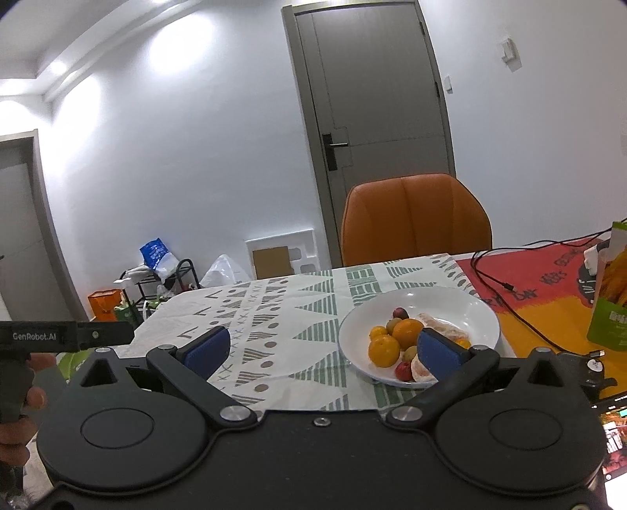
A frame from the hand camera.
Q: Would you say the spot at pixel (139, 323) sits under 3 feet away from the camera?
Options: Yes | No
A: No
Q: Would you say the spot at pixel (426, 69) sits under 2.8 feet away from the camera?
Options: No | Yes
A: No
Q: Would you say the spot at pixel (380, 321) sits under 0.67 feet away from the camera?
Options: Yes | No
A: No
Q: Would you say the spot at pixel (171, 96) sits under 2.2 feet away from the camera?
Options: Yes | No
A: No
Q: Would you say the spot at pixel (186, 140) sits under 4.1 feet away from the camera?
Options: No | Yes
A: No
Q: Would you say the spot at pixel (215, 264) sits under 3 feet away from the camera?
Options: Yes | No
A: No
Q: From this vantage point, how far off is the spot at pixel (114, 51)?
Options: 4.8 feet | 2.4 feet
A: 4.8 feet
